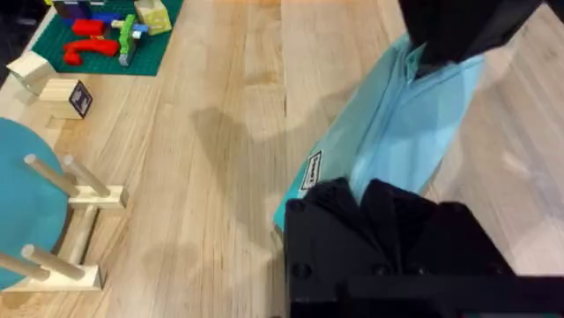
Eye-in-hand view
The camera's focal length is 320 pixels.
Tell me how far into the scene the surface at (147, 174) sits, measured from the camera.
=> 299 mm
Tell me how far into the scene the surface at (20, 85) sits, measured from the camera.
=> 357 mm
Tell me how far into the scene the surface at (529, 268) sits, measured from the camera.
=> 257 mm
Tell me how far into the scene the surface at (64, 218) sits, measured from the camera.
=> 263 mm
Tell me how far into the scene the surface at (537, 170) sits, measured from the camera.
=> 307 mm
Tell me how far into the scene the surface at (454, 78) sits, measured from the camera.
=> 242 mm
